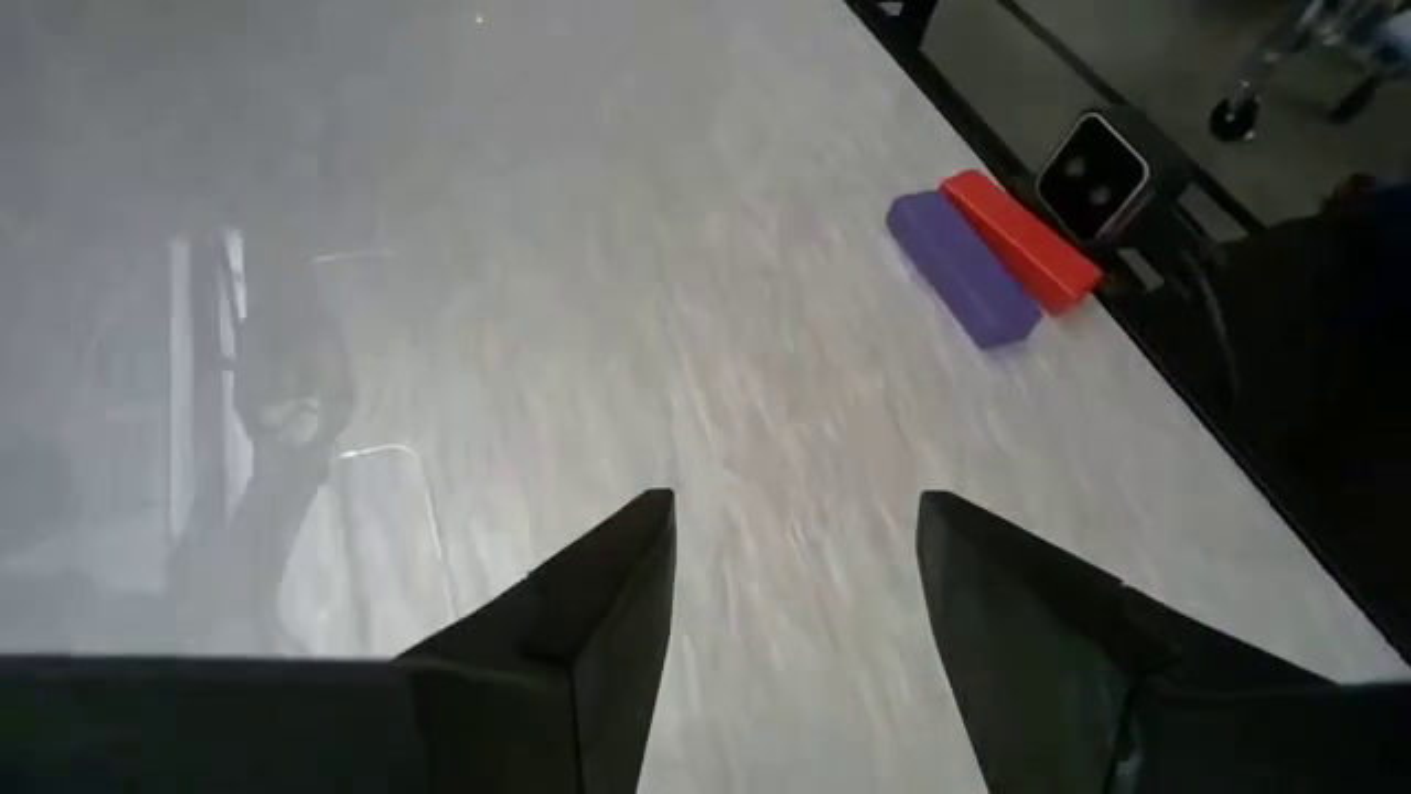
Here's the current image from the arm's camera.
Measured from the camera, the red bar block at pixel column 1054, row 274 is 29 cm away.
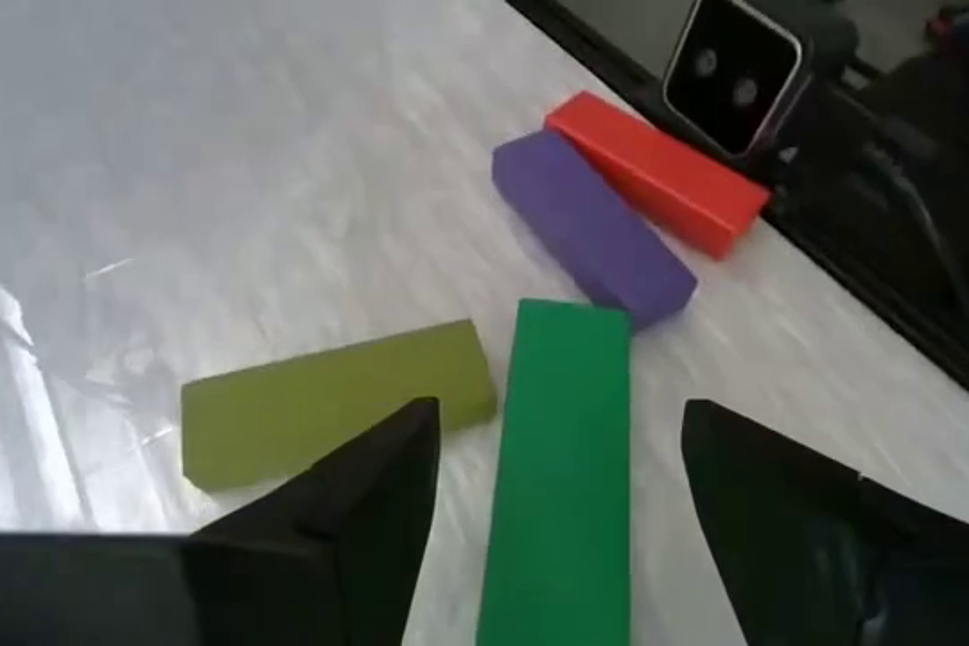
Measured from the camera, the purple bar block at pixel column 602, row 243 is 17 cm away.
